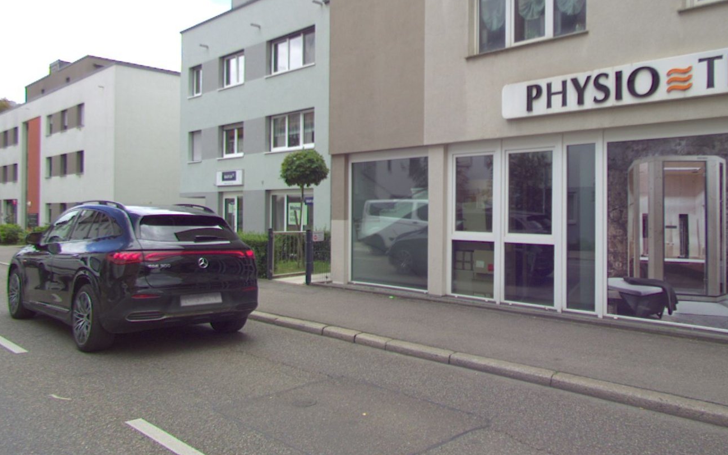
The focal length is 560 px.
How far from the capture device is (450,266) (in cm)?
935

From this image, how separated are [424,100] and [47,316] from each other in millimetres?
6266

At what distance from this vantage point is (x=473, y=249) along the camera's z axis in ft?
30.0

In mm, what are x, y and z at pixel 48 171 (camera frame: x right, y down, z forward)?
(-21361, -3754, 40422)

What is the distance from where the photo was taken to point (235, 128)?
22808mm

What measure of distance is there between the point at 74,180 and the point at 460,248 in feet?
108

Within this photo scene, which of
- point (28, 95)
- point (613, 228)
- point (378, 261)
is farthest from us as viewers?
point (28, 95)

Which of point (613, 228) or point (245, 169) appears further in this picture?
point (245, 169)

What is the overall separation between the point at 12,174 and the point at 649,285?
50.4m

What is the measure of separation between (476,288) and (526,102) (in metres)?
3.05

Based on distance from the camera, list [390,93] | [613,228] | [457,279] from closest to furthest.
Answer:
[613,228] < [457,279] < [390,93]

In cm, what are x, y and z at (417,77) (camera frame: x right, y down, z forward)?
(95, -253, 958)

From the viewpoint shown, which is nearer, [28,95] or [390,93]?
[390,93]

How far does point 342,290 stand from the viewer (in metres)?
10.3

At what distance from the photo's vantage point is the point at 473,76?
341 inches

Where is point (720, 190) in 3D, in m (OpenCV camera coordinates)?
(4.27, -0.43, 6.30)

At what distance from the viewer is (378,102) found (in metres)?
10.2

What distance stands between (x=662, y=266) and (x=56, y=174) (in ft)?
130

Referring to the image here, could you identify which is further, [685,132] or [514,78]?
[514,78]

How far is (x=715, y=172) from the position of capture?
6.34 metres

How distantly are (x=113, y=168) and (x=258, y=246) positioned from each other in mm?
28084

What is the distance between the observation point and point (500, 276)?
28.1ft

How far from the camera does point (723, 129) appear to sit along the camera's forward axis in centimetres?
624
